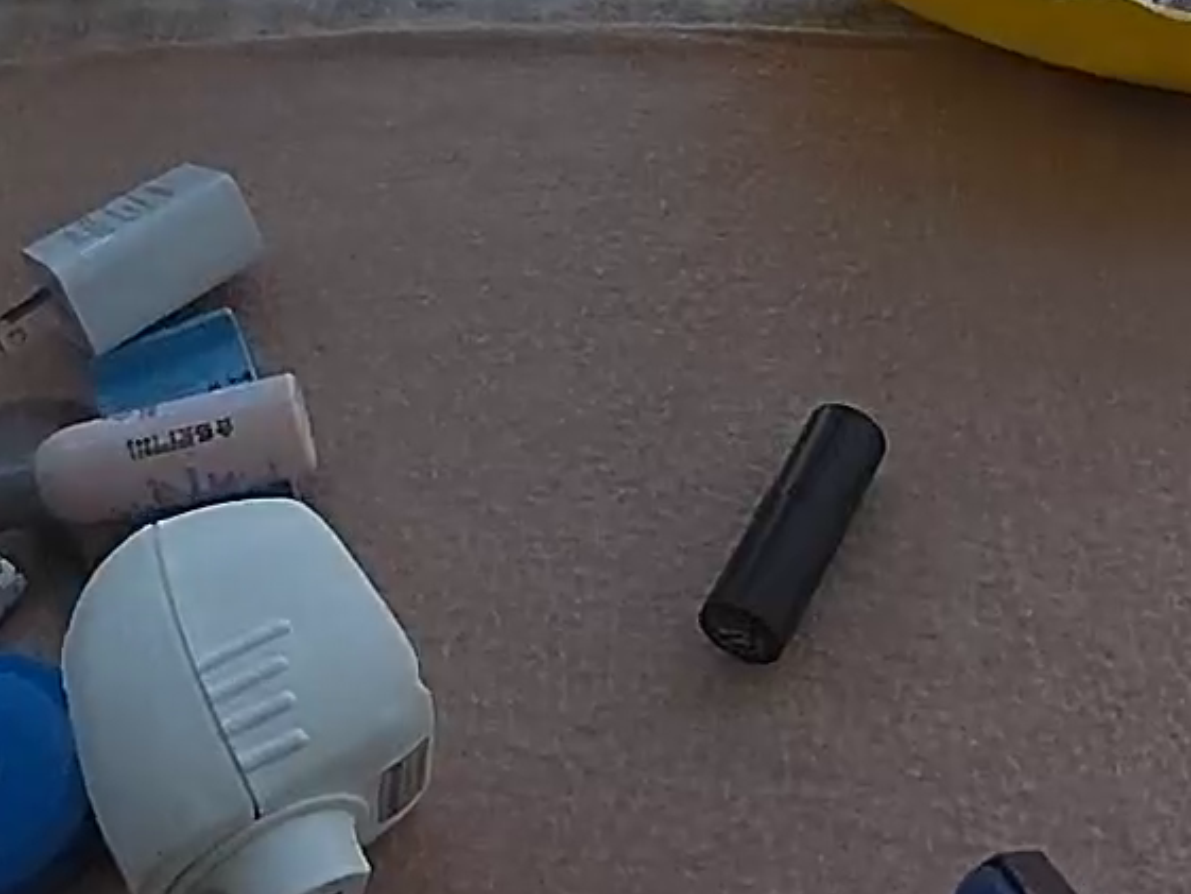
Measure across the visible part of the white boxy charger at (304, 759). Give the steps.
Real size: about 5.1 cm
Edge pixels: (99, 828), (431, 717)
Apparent size = sqrt((431 - 99)^2 + (828 - 717)^2) = 350 px
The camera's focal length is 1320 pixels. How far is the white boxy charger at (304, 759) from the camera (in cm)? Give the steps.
Depth = focal length * real size / apparent size = 1320 * 5.1 / 350 = 19.2 cm
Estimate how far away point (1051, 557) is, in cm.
23.5
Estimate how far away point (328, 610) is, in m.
0.190
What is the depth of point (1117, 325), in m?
0.266
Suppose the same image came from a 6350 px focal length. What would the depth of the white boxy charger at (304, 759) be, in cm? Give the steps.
Depth = focal length * real size / apparent size = 6350 * 5.1 / 350 = 92.5 cm
